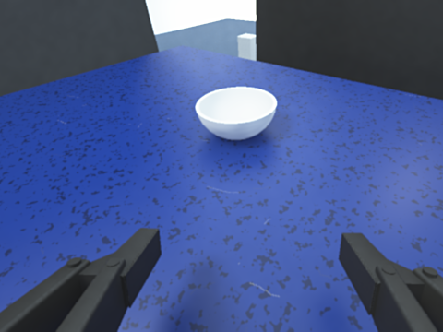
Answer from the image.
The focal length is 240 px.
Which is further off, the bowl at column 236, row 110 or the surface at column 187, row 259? The bowl at column 236, row 110.
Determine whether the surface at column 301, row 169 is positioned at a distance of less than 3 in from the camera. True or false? False.
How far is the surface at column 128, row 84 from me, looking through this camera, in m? Approximately 0.418 m.
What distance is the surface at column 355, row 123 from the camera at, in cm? Approximately 25.8 cm.
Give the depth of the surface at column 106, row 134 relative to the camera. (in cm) Approximately 29.4 cm.
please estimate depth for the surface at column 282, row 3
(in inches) Approximately 26.0 in.
